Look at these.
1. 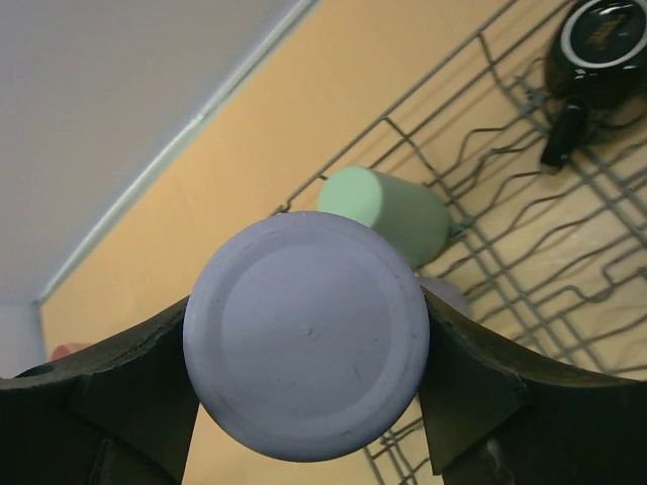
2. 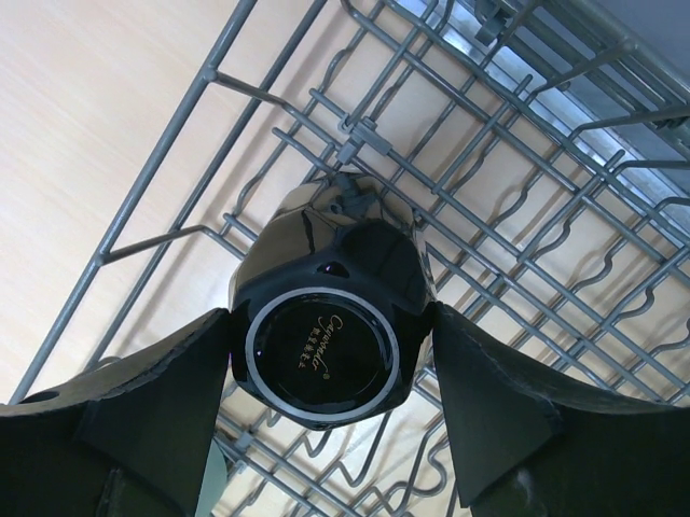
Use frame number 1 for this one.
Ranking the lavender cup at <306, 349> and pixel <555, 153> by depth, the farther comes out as pixel <555, 153>.
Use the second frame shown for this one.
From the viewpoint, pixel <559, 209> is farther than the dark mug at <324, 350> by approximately 96 millimeters.
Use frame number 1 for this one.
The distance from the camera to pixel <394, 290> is 100 millimeters.
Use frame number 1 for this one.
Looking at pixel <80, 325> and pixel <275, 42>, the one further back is pixel <80, 325>.
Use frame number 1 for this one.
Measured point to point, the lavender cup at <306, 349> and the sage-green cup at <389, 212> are 223 millimeters apart.
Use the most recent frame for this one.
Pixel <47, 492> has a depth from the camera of 63 millimeters.
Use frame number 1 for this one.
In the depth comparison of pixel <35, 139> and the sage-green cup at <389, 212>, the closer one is the sage-green cup at <389, 212>.
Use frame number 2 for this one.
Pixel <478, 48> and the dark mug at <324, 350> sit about 169 millimeters from each other.
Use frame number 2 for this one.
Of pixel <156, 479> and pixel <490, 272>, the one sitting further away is pixel <490, 272>.
